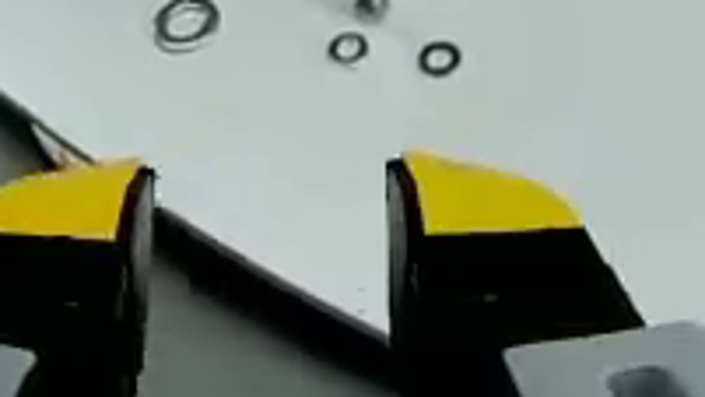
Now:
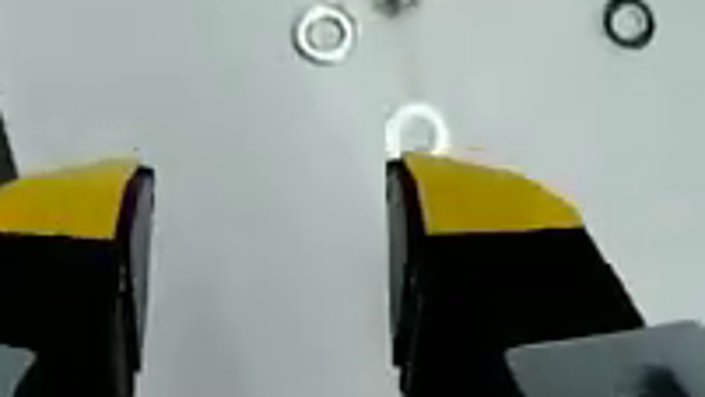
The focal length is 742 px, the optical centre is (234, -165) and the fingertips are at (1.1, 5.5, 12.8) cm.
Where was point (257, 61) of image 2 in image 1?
[312, 84]
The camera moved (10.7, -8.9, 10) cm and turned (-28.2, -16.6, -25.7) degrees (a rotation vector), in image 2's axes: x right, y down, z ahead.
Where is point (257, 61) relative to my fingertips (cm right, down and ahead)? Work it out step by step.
Match in image 1: (312, 84)
Lens distortion: small
Without the rotation = (312, 84) rotated by (28.2, 16.6, 25.7) degrees = (491, -219)
Parallax in y = -219 − 61 = -280 px
Pixels from centre = -219 − (-165) = -54 px
Depth = (focal length × move down − pixels from centre × move ahead) / parallax = (742 × (-8.9) − (-54) × 10) / (-280) = (-6603.8 − (-540)) / (-280) = -6063.8 / (-280) = 21.7 cm
Right of the camera ≈ 0.7 cm
Down from the camera ≈ 6.8 cm
From the fingertips = (right, down, depth) − fingertips = (0.7, 6.8, 21.7) − (1.1, 5.5, 12.8) = (-0.4, 1.3, 8.9) cm
Is that point where the fingertips would close? no
